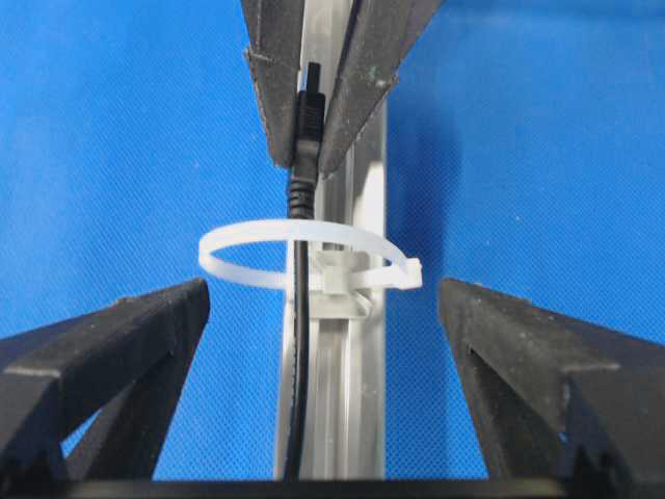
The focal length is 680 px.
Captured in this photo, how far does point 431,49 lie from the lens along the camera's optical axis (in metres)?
0.26

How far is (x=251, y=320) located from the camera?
0.22 m

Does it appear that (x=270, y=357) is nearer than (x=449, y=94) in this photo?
Yes

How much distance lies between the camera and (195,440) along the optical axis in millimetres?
208

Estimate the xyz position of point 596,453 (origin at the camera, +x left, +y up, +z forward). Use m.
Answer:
(-0.035, -0.025, 0.087)

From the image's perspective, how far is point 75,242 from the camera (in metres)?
0.23

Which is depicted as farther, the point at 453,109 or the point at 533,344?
the point at 453,109

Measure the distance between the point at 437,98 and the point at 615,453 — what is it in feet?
0.63

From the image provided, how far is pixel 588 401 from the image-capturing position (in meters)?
0.09

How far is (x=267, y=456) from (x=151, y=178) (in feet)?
0.34

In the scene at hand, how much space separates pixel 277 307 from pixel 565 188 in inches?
4.37

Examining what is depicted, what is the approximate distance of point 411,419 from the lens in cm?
21.1

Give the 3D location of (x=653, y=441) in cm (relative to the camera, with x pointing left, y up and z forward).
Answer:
(-3.8, -2.1, 7.8)

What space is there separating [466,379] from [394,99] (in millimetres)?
140

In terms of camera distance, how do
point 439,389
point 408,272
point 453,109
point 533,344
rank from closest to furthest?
point 533,344, point 408,272, point 439,389, point 453,109

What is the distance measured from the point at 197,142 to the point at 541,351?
0.563 feet

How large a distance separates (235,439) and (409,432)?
5.4 centimetres

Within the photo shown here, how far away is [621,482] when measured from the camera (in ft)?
0.26

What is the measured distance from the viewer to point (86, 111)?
0.818 ft

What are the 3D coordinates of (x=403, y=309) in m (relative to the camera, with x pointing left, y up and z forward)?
(-0.025, -0.017, 0.224)

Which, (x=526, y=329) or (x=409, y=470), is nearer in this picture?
(x=526, y=329)

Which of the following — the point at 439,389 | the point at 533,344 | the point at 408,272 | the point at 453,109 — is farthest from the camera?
the point at 453,109

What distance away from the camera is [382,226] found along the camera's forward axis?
206mm
